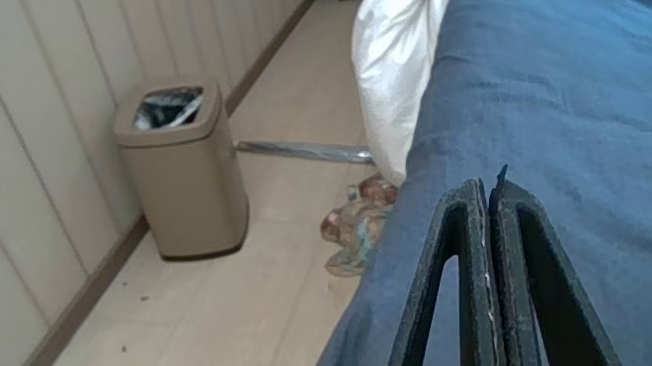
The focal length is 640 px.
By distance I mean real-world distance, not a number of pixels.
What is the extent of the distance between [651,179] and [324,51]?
138.3cm

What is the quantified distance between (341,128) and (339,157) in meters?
0.132

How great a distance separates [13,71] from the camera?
92.6cm

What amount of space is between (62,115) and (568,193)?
2.724 feet

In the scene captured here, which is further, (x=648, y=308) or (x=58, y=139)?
(x=58, y=139)

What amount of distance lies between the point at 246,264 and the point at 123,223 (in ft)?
0.724

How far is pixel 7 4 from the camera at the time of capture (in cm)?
91.5

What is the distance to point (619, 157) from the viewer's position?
39.9 centimetres

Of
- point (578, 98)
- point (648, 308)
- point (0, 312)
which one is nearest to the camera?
point (648, 308)

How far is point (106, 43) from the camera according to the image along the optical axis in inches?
43.52

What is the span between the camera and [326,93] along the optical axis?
1543 mm

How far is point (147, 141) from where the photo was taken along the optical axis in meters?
1.023

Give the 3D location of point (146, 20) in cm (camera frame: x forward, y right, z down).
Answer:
(121.2, -30.5, -28.2)

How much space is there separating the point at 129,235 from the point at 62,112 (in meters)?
0.243

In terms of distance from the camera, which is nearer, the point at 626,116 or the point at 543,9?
the point at 626,116

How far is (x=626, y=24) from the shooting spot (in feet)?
1.875

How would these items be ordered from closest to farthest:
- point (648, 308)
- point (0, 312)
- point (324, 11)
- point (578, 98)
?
point (648, 308), point (578, 98), point (0, 312), point (324, 11)

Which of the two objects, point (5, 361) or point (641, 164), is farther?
point (5, 361)

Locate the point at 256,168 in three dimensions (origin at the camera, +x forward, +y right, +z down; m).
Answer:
(1.344, -0.133, -0.027)

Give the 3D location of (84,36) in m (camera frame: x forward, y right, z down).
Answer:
(1.054, -0.355, -0.217)

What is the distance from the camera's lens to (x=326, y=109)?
1.487 metres

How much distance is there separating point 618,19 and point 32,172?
2.555ft

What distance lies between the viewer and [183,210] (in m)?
1.086
